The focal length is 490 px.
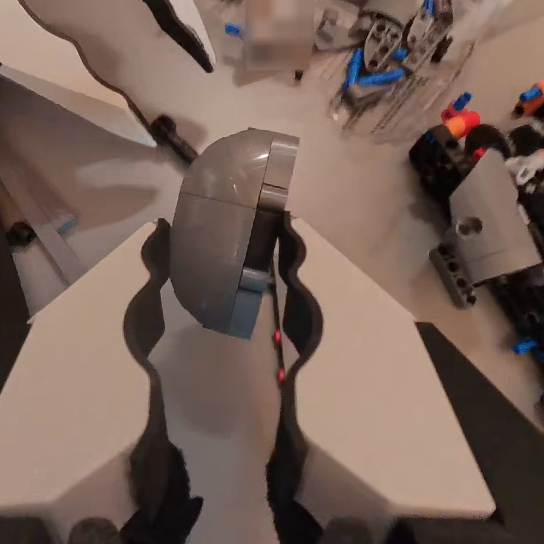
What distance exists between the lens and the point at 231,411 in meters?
0.201

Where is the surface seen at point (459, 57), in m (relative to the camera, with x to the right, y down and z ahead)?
(0.093, -0.109, 0.260)

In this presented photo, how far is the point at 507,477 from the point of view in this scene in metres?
0.070

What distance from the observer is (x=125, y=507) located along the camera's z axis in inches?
2.76

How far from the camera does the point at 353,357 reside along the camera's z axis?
8.7cm

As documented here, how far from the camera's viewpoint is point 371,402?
79 mm

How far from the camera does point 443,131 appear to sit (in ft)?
0.724

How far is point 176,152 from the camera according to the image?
223 mm

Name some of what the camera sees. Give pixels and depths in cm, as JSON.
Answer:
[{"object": "curved dark grey panel assembly", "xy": [226, 229], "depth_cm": 14.2}]

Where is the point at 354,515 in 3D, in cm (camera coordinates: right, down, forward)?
(1.1, 3.3, 6.8)

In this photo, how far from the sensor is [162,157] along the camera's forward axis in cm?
22.5
